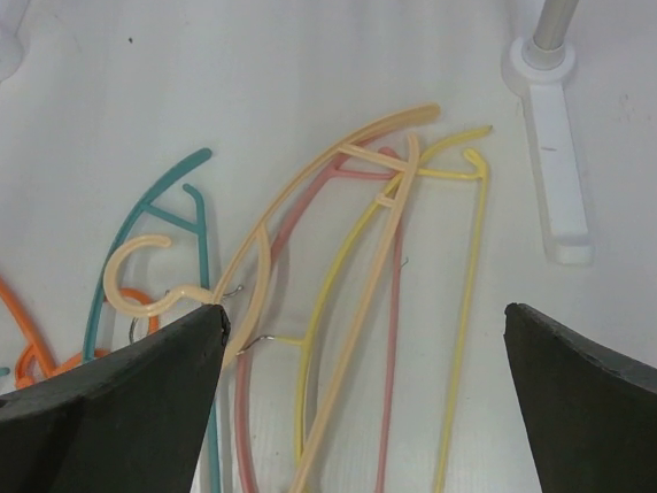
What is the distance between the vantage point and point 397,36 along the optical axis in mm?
465

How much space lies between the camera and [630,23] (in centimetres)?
44.8

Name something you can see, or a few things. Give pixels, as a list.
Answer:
- peach hanger (395,217)

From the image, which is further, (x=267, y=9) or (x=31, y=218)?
(x=267, y=9)

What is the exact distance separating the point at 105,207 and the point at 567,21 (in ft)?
1.326

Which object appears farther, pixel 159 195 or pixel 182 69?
pixel 182 69

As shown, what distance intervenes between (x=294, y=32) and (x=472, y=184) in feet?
0.733

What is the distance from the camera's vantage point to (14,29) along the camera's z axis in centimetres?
50.0

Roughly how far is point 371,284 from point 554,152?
0.611 feet

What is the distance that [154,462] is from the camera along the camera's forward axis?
0.104 m

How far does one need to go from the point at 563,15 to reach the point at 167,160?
1.125 feet

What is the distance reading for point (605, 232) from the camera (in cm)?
38.7

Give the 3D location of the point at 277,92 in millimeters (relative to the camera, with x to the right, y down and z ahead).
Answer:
(-45, -139, 457)

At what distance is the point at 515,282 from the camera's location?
1.255 ft

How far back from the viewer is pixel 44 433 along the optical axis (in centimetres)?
7.0

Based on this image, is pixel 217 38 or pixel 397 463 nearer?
pixel 397 463

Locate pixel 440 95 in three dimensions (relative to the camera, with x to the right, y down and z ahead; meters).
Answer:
(0.101, -0.135, 0.441)

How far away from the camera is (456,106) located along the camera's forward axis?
436 millimetres
